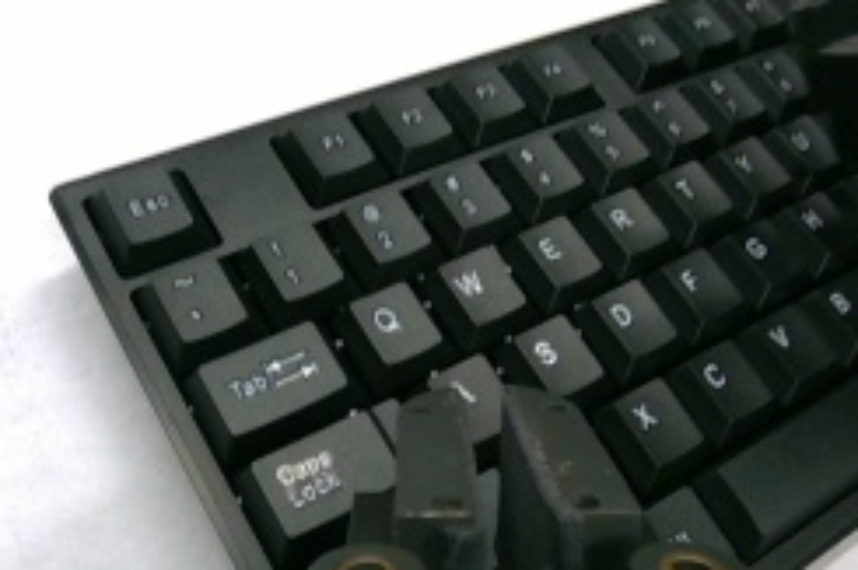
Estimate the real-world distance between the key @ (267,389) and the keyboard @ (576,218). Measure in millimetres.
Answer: 75 millimetres.
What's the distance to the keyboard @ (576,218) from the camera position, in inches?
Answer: 6.2 inches.
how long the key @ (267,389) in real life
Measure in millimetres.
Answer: 24 millimetres.
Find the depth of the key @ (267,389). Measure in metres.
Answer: 0.127 metres.
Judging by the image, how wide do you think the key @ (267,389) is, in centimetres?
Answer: 1.7 centimetres.
